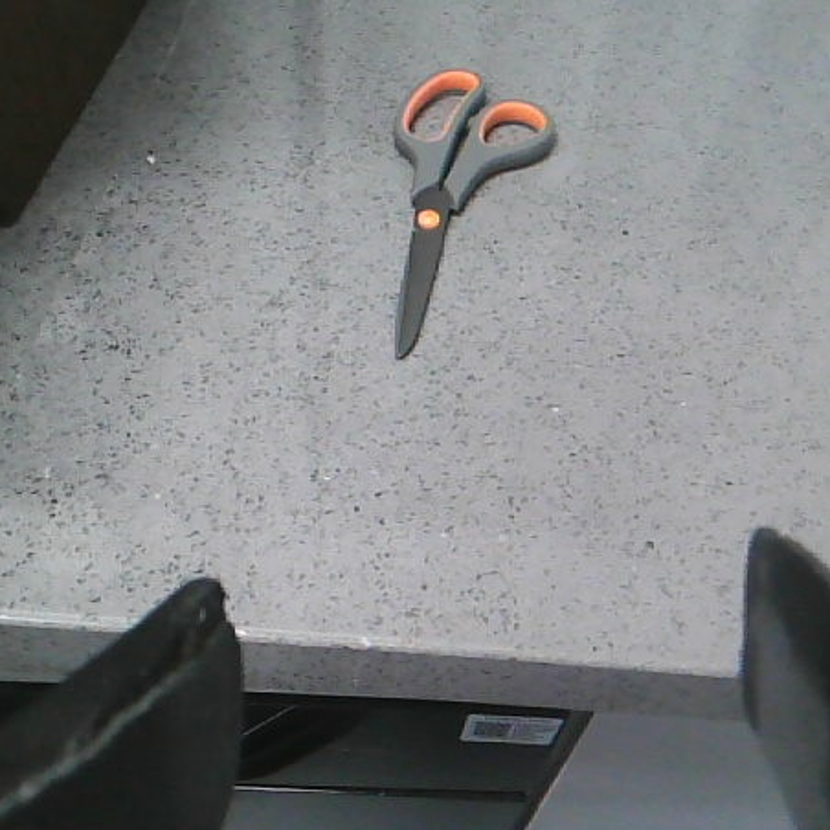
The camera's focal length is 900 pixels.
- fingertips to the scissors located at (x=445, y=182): 13.1 inches.
